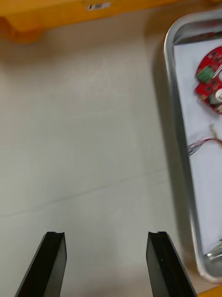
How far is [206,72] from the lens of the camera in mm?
240

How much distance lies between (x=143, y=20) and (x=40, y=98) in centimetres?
16.0

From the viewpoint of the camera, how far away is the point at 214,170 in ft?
0.871

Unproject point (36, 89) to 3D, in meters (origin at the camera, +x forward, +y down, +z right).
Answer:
(0.215, -0.070, -0.084)

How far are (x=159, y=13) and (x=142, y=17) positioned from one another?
0.024 metres

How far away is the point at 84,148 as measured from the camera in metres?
0.230

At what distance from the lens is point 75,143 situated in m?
0.228

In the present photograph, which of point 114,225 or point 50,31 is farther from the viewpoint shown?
point 114,225

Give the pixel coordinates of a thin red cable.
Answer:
[201,142]

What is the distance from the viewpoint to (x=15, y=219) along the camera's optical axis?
0.229m

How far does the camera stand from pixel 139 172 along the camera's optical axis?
0.814 feet

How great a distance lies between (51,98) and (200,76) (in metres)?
0.195

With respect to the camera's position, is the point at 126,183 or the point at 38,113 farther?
the point at 126,183

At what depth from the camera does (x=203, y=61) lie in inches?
9.47

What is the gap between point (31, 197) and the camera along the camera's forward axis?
0.229m

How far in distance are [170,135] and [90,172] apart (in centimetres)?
12.0

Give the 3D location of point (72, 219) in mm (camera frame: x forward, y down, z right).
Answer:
(239, 93, -46)

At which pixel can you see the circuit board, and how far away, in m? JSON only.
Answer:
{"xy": [210, 78], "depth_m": 0.240}

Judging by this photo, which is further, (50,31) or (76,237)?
(76,237)
